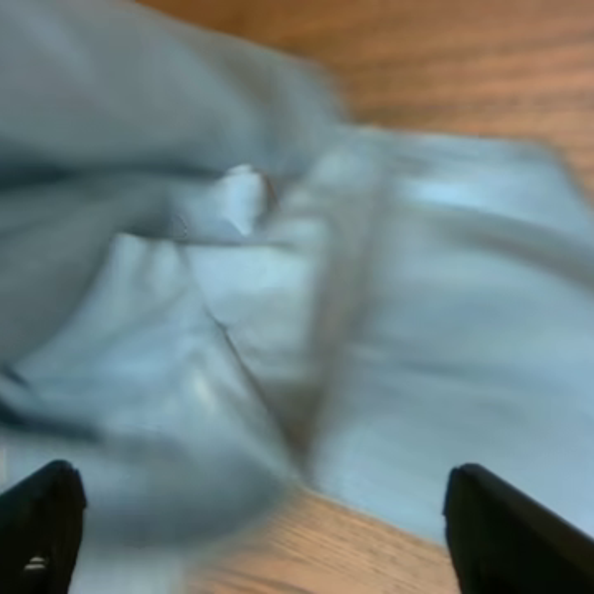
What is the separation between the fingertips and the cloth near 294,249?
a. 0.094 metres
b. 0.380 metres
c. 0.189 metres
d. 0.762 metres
c.
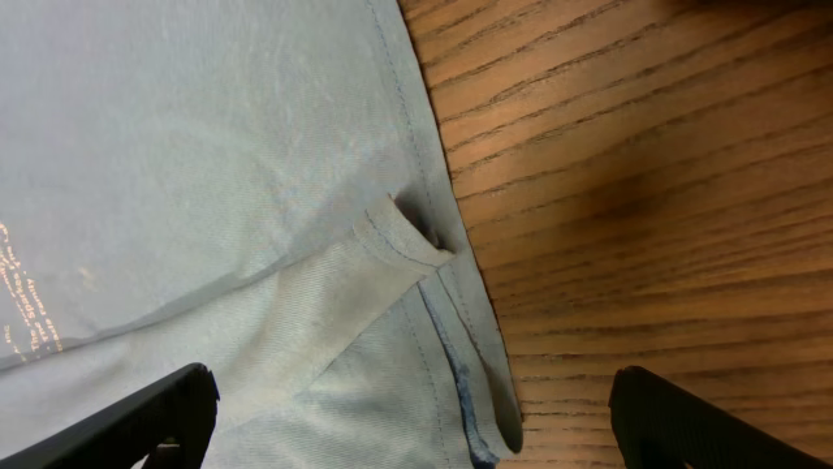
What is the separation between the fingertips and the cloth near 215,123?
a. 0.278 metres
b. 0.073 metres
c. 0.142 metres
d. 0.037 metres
c.
